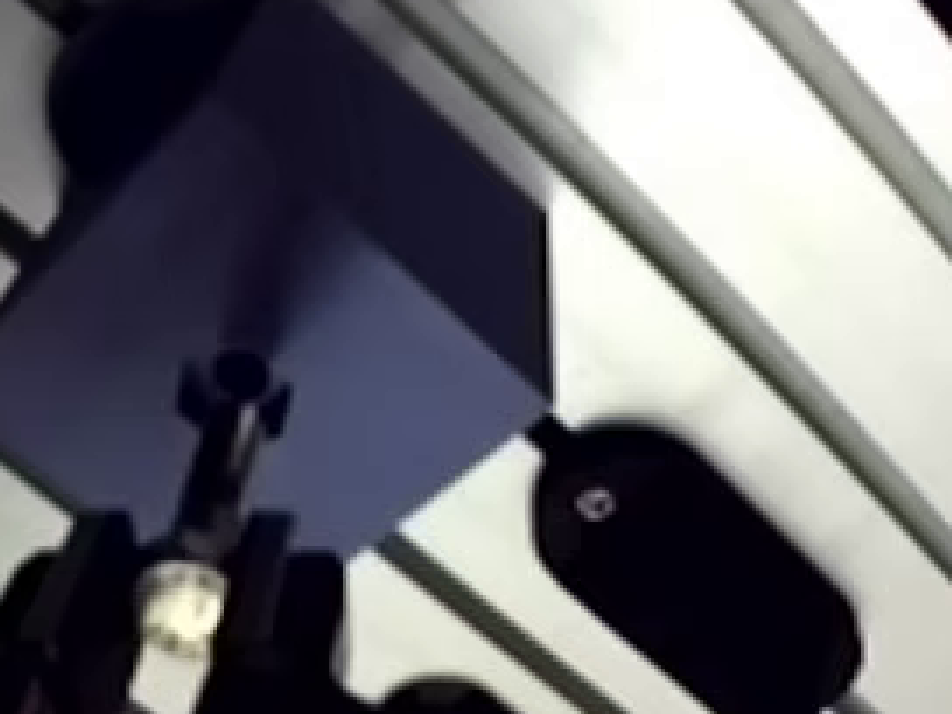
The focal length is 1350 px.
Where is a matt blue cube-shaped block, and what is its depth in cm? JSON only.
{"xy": [299, 229], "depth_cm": 20.2}
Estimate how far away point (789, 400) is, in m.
0.298
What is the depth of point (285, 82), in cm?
21.3
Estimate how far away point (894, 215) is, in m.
0.267
